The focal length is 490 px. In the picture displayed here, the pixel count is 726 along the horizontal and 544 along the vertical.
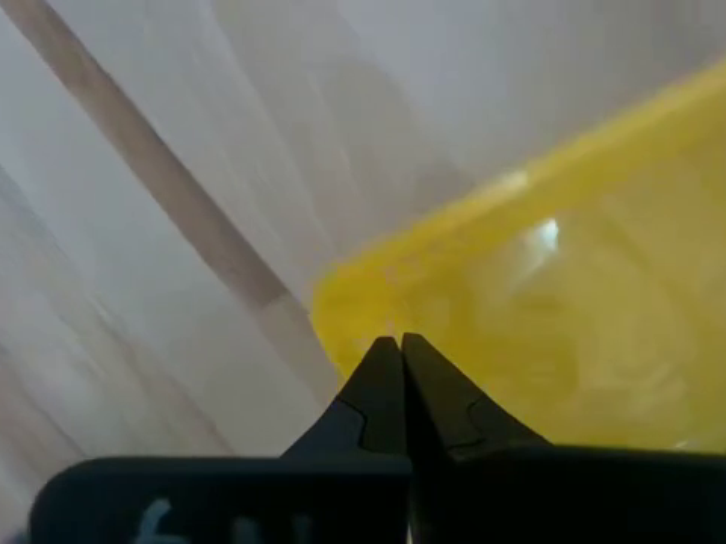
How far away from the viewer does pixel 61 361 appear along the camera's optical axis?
8.35 inches

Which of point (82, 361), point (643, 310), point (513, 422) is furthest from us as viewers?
point (82, 361)

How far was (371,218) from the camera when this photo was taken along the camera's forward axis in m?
0.166

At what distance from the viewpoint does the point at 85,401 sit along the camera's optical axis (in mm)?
214

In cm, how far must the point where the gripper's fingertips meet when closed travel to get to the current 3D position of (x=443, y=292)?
7.5

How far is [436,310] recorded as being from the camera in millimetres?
181

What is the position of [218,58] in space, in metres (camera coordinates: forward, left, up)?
(0.161, 0.048, 0.071)

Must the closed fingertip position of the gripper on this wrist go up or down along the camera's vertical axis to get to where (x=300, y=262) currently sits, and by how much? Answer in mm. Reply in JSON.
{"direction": "up", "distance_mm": 22}

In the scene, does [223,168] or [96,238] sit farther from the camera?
[96,238]

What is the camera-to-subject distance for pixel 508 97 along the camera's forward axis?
15.9cm

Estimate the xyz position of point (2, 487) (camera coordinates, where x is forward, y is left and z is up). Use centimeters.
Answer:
(21.4, 16.4, -9.8)

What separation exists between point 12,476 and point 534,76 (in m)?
0.270

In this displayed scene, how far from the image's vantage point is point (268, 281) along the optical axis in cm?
21.4

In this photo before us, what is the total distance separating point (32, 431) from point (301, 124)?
0.184 metres

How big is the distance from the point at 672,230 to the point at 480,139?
79mm

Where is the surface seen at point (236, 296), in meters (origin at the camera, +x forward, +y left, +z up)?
(0.214, 0.056, -0.011)

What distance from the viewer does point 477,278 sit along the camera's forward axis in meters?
0.180

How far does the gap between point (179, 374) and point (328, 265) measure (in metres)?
0.096

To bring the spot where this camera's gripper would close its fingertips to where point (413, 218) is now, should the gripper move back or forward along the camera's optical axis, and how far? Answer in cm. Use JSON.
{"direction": "forward", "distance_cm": 5.7}

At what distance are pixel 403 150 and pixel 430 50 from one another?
0.032 metres

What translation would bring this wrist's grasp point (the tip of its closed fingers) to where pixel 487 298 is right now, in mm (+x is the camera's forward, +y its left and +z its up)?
(72, -39, 9)

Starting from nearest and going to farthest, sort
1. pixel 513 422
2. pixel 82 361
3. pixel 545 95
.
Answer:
1. pixel 513 422
2. pixel 545 95
3. pixel 82 361

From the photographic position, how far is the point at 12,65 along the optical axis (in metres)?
0.204

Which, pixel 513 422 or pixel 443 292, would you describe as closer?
pixel 513 422

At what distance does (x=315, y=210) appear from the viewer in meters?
0.167

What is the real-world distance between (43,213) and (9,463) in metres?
0.114

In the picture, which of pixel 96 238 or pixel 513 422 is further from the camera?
pixel 96 238
